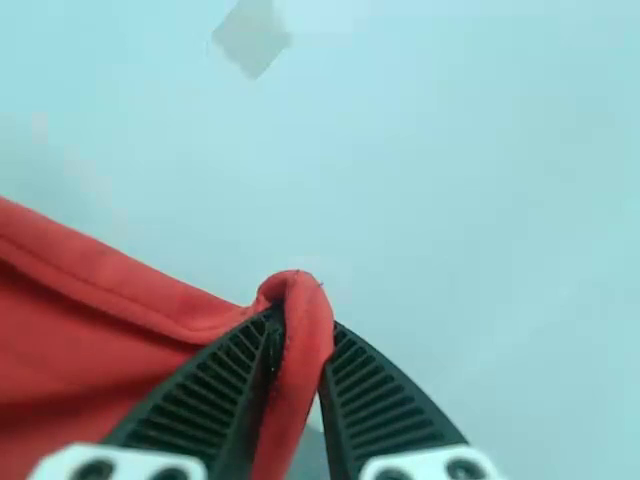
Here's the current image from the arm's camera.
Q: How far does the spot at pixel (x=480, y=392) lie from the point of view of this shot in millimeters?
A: 487
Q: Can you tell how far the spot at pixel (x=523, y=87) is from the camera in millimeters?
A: 431
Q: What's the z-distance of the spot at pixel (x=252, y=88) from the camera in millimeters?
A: 438
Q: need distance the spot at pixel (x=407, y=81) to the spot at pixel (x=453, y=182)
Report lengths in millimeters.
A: 107
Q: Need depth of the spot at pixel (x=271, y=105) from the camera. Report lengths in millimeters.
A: 440
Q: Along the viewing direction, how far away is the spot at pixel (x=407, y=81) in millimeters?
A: 436
